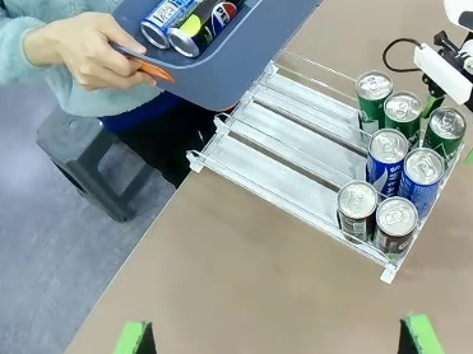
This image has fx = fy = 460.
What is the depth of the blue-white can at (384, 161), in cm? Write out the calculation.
Real size ≈ 4.6 cm
Edge pixels: (367, 158), (402, 166)
Apparent size = √((402 − 367)² + (166 − 158)²) = 36 px
Distance from the camera = focal length × real size ÷ apparent size = 460 × 4.6 ÷ 36 = 58.8 cm
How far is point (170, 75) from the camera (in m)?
0.523
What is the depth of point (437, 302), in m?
0.619
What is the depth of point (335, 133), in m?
0.749
